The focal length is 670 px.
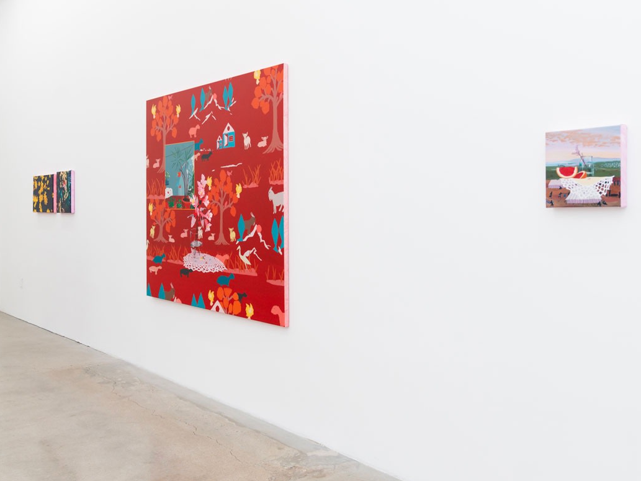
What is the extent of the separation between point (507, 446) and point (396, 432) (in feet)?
2.06

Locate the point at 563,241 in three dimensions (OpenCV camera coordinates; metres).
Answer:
(0.95, 0.00, 2.72)

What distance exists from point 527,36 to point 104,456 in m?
2.93

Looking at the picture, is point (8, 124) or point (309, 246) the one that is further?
point (8, 124)

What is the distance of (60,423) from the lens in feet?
13.5

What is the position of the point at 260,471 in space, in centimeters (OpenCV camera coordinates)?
(-31, 115, 342)

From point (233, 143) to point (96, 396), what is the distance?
204 cm

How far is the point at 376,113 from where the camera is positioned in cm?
343

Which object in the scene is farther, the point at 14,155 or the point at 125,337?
the point at 14,155

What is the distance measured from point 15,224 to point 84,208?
7.47 feet

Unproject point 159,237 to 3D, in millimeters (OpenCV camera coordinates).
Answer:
(-1263, -25, 5198)

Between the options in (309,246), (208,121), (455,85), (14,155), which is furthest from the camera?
(14,155)

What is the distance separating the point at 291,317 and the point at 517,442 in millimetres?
1538

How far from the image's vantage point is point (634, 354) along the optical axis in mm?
2523

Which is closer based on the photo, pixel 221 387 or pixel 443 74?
pixel 443 74

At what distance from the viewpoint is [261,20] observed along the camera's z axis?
163 inches

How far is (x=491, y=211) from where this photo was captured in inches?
117

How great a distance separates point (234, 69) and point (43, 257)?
4.20 m

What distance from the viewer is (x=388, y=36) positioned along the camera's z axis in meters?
3.36

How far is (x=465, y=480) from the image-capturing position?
3.08 metres

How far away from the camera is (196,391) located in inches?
191

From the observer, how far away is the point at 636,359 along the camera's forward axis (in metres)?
2.52

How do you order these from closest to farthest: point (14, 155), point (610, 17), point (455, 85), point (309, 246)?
point (610, 17) → point (455, 85) → point (309, 246) → point (14, 155)
